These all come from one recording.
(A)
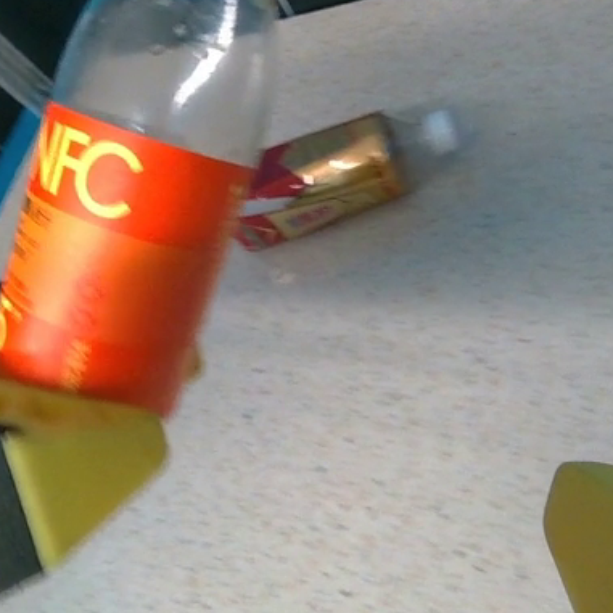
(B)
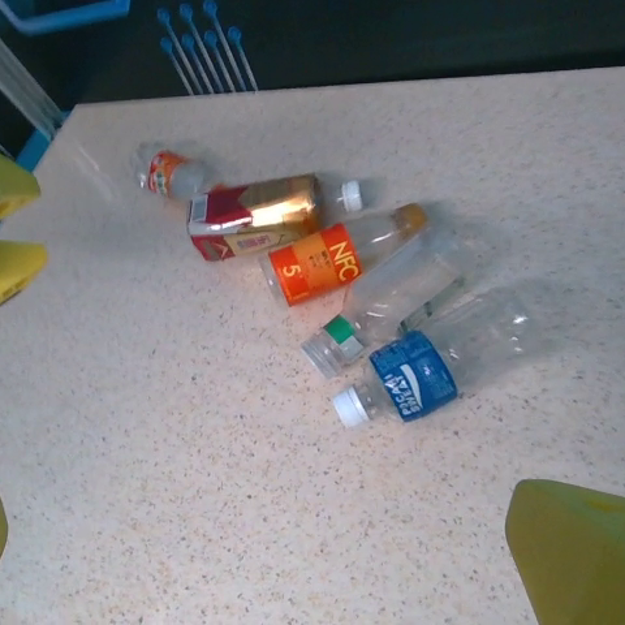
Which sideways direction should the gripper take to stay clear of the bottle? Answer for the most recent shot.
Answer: left
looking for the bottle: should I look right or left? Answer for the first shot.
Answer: left
